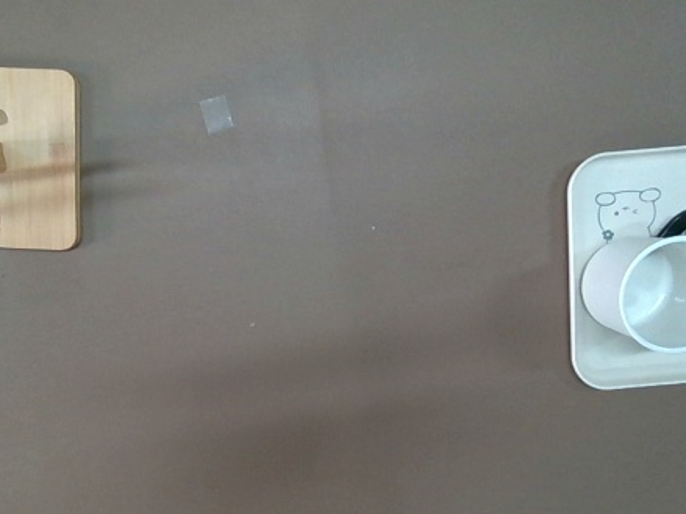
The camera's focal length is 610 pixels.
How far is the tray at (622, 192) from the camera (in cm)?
57.1
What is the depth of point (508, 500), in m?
0.596
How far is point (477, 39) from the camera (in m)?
0.534
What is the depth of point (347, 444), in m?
0.590
